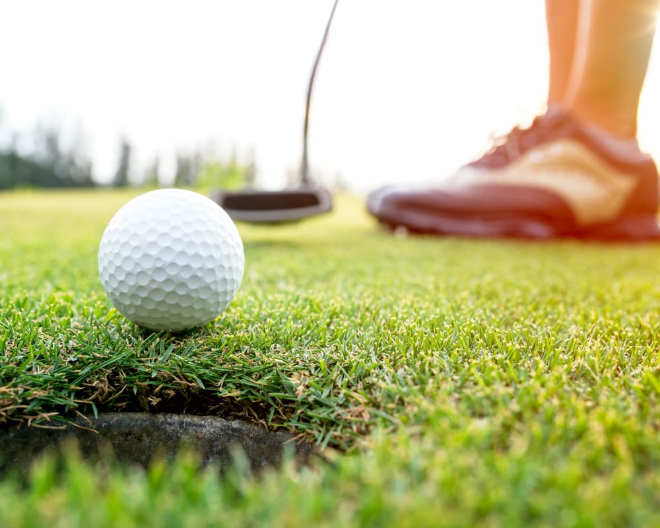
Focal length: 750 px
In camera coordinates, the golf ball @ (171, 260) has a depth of 9 inches.
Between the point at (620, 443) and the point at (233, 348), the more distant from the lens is the point at (233, 348).
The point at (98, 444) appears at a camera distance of 8 inches.
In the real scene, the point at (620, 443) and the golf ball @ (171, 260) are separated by 5 inches, point to point.
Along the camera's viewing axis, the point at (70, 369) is 8 inches out.
